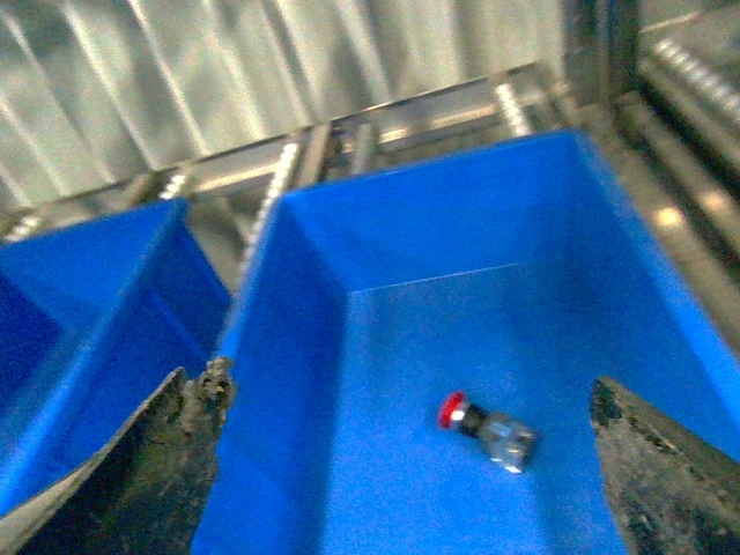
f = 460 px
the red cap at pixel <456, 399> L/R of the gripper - right
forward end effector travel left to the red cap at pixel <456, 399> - 0.252 m
